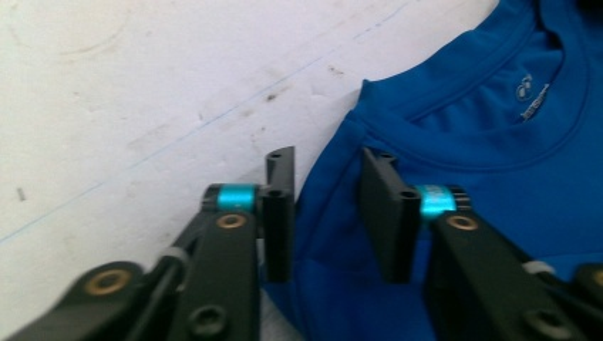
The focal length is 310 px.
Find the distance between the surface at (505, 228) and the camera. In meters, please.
The depth is 0.099 m.
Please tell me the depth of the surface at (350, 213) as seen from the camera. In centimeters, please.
Depth: 9.7 cm.
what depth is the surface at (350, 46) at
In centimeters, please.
It's 14.7 cm away.
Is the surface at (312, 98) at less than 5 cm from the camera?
No.
